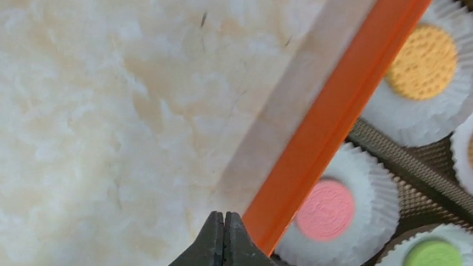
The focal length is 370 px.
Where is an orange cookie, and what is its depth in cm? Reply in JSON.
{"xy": [421, 70], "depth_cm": 23.7}
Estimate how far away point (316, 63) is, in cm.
24.3
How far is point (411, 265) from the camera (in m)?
0.272
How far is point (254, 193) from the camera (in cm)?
25.8
